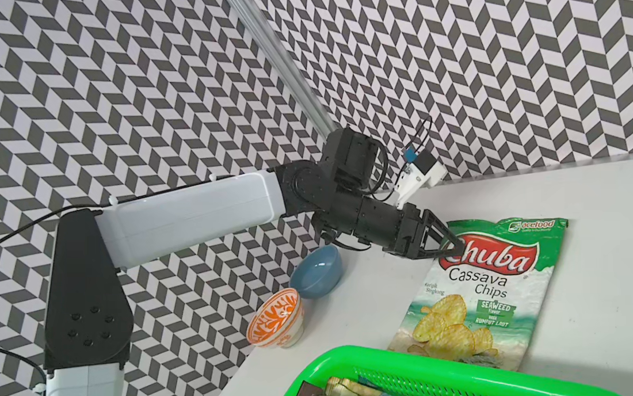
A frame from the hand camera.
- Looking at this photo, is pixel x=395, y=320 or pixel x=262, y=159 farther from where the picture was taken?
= pixel x=262, y=159
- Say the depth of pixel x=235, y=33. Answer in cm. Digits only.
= 83.9
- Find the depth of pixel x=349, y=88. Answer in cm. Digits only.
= 77.6
